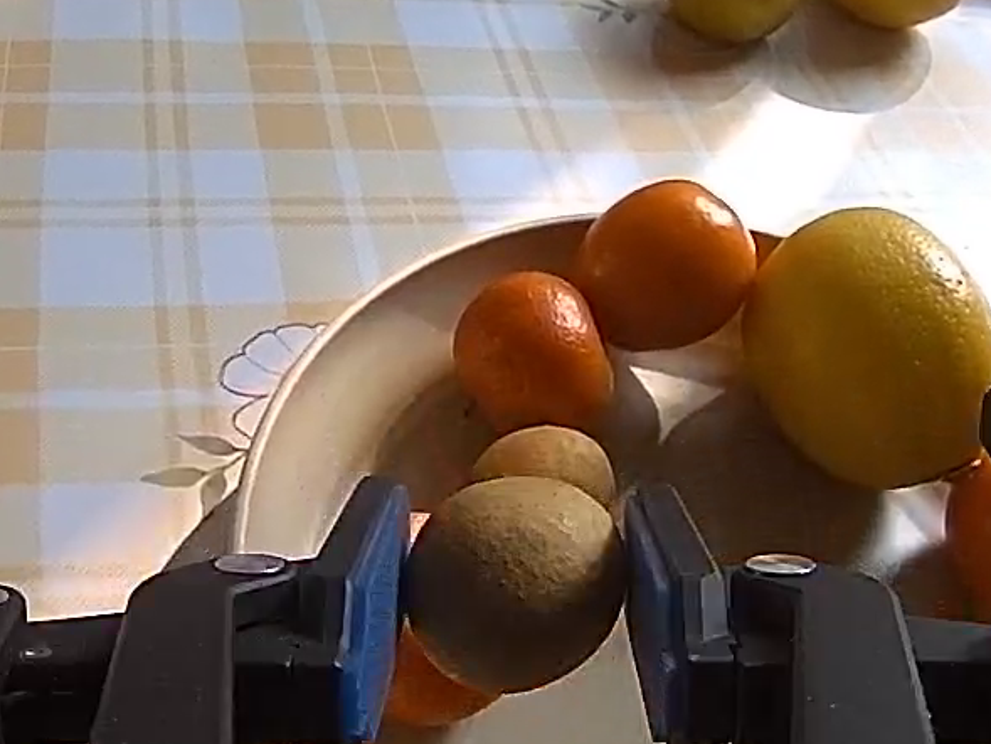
What's the minimum gripper opening that fits around the small tan round fruit at <517, 564>?
A. 19.2 cm B. 4.9 cm C. 2.5 cm D. 9.7 cm
C
If you measured from the camera, would the bowl at <367, 398> or the small tan round fruit at <517, 564> be closer?
A. the bowl B. the small tan round fruit
B
